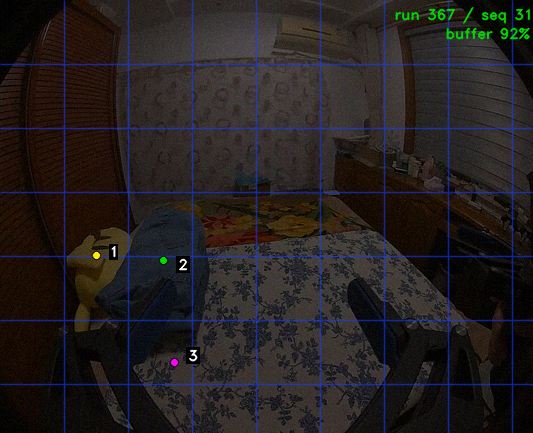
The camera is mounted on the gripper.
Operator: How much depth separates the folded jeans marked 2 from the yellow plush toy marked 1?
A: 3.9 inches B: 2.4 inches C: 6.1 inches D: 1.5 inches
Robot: C
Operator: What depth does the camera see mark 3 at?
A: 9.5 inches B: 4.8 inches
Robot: A
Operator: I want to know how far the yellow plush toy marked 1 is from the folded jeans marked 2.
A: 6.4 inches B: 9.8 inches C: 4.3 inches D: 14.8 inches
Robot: D
